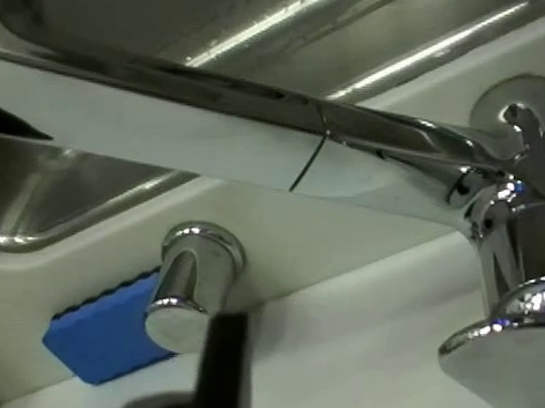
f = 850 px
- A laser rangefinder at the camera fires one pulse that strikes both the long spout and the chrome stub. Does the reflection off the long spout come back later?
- no
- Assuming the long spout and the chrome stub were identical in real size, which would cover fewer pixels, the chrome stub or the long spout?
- the chrome stub
